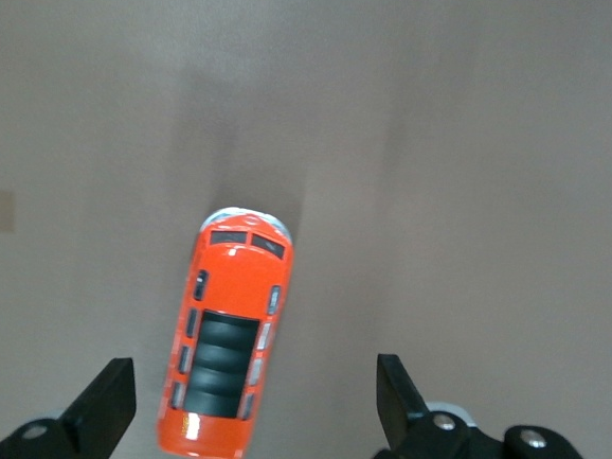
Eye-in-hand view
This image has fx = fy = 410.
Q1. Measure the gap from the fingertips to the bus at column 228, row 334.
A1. Roughly 28mm.

